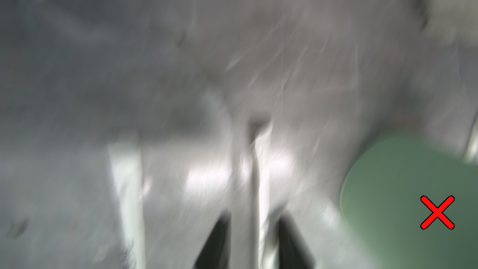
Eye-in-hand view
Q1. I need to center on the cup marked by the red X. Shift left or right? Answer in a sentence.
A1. To bring the tool in line with the cup marked by the red X, nudge it right.

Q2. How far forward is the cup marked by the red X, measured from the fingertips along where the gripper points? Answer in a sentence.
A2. The gripper's remaining advance to be level with the cup marked by the red X is 1.4 cm.

